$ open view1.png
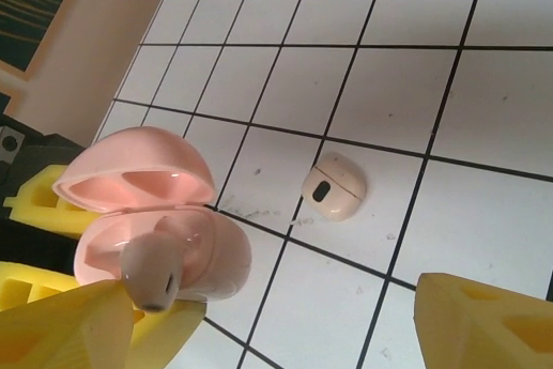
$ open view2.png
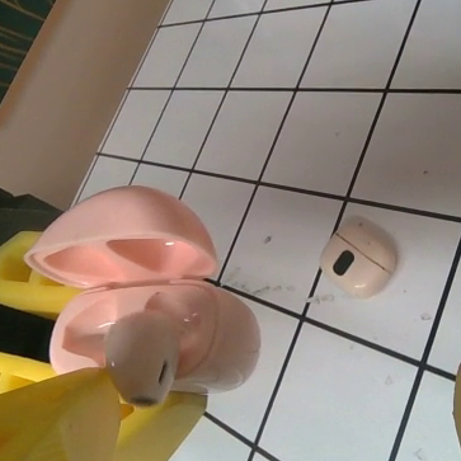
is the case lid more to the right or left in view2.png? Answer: left
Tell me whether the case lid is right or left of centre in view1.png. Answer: left
